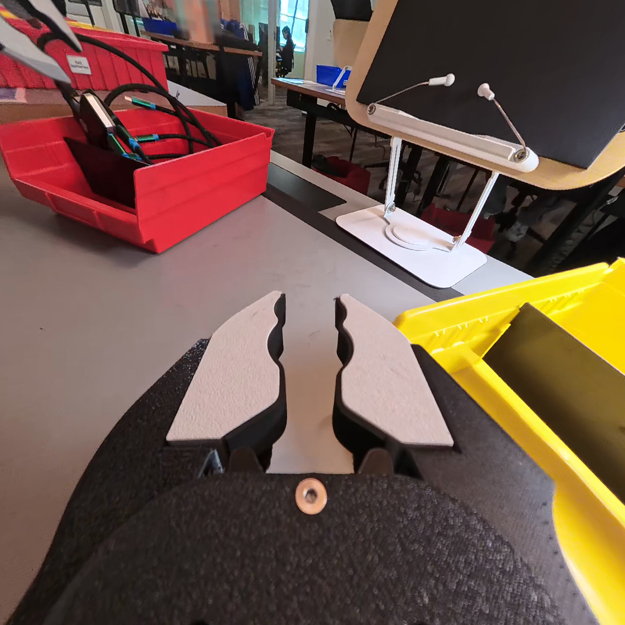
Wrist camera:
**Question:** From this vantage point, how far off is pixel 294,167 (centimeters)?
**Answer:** Estimated at 64.1 centimeters.

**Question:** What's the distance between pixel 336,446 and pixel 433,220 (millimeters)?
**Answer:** Straight line: 1659 millimeters.

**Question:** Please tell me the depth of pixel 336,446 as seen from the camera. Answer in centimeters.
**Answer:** The camera is 20.1 centimeters from pixel 336,446.

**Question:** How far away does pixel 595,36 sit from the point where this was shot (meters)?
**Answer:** I'd say 0.230 meters.

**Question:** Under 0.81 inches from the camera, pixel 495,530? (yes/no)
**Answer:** No.

